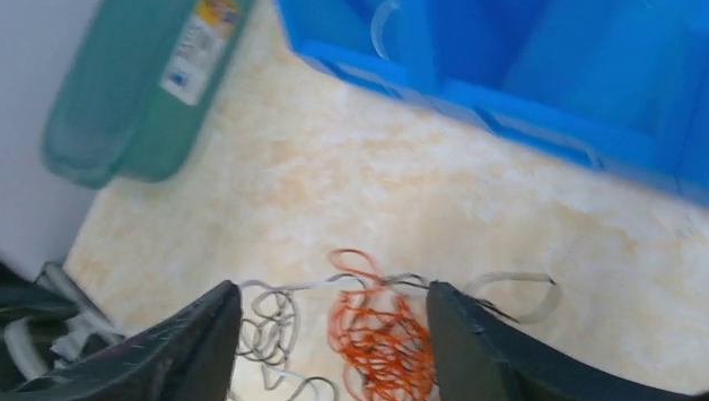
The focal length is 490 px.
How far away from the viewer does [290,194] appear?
1.433 feet

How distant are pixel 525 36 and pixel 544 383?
0.317 meters

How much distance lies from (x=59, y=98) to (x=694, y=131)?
69.1 cm

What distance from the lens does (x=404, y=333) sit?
0.323 metres

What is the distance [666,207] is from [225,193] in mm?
378

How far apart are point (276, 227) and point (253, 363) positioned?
0.117 m

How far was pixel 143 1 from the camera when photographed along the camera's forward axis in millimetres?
675

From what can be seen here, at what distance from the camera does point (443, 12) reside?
0.925 feet

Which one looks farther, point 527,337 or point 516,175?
point 516,175

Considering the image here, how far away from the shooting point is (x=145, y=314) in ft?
1.663

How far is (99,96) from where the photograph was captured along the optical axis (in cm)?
65.7

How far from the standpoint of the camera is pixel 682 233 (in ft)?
0.828

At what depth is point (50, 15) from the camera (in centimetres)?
62.1

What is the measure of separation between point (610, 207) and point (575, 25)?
0.129 meters

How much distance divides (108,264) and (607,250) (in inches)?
21.37

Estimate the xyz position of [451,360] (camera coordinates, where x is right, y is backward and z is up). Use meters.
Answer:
(0.022, -0.112, -0.037)

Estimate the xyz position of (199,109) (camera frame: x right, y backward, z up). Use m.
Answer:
(-0.173, -0.546, 0.101)

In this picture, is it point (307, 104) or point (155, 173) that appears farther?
point (155, 173)

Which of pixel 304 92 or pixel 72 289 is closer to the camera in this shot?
pixel 304 92

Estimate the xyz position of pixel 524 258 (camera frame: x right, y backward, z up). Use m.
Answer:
(0.103, -0.296, -0.035)

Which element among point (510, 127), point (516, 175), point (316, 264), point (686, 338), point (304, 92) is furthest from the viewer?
point (304, 92)

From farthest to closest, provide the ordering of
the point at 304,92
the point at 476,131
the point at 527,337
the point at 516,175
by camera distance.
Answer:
the point at 304,92 → the point at 476,131 → the point at 516,175 → the point at 527,337

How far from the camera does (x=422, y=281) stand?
33.1cm
